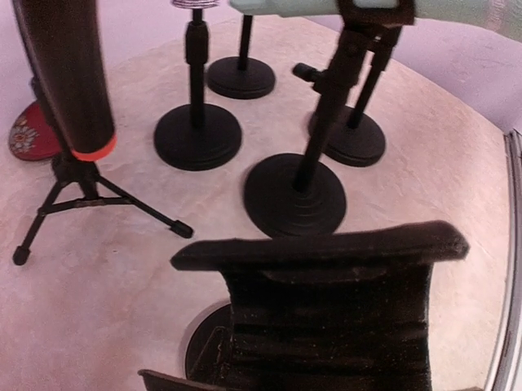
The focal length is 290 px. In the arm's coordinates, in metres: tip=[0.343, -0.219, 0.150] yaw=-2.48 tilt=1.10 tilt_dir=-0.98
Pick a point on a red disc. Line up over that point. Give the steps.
Red disc: pixel (33, 142)
Going straight down, the gripper lands at: (240, 363)
Offset right in the picture ≈ -0.291 m
Offset up in the picture ≈ 0.225 m
Picture right, in the arm's axes = (cos(yaw), sin(yaw)) = (cos(-2.48), sin(-2.48)) = (-0.789, -0.614)
Picture up, in the arm's axes = (-sin(yaw), cos(yaw)) = (0.614, -0.789)
Move = offset right × picture right + offset up × picture up = -0.291 × (-0.789, -0.614) + 0.225 × (0.614, -0.789) = (0.368, 0.001) m
New position = tip + move = (0.343, -0.219) + (0.368, 0.001) = (0.711, -0.218) m
Length of the move = √(0.368² + 0.001²) = 0.368 m
Already lined up (within 0.02 m)? 0.368 ≥ 0.02, so no
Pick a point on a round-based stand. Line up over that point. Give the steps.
Round-based stand: pixel (281, 211)
Going straight down, the gripper lands at: (240, 363)
Offset right in the picture ≈ 0.037 m
Offset up in the picture ≈ 0.141 m
Picture right, in the arm's axes = (cos(yaw), sin(yaw)) = (cos(-2.48), sin(-2.48)) = (-0.789, -0.614)
Picture up, in the arm's axes = (-sin(yaw), cos(yaw)) = (0.614, -0.789)
Move = offset right × picture right + offset up × picture up = 0.037 × (-0.789, -0.614) + 0.141 × (0.614, -0.789) = (0.057, -0.134) m
New position = tip + move = (0.343, -0.219) + (0.057, -0.134) = (0.400, -0.353) m
Length of the move = √(0.057² + (-0.134)²) = 0.146 m
Already lined up (within 0.02 m)? 0.146 ≥ 0.02, so no
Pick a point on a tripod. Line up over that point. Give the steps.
Tripod: pixel (69, 170)
Going straight down, the gripper lands at: (240, 363)
Offset right in the picture ≈ -0.156 m
Offset up in the picture ≈ 0.128 m
Picture right, in the arm's axes = (cos(yaw), sin(yaw)) = (cos(-2.48), sin(-2.48)) = (-0.789, -0.614)
Picture up, in the arm's axes = (-sin(yaw), cos(yaw)) = (0.614, -0.789)
Move = offset right × picture right + offset up × picture up = -0.156 × (-0.789, -0.614) + 0.128 × (0.614, -0.789) = (0.202, -0.005) m
New position = tip + move = (0.343, -0.219) + (0.202, -0.005) = (0.545, -0.224) m
Length of the move = √(0.202² + (-0.005)²) = 0.202 m
Already lined up (within 0.02 m)? 0.202 ≥ 0.02, so no
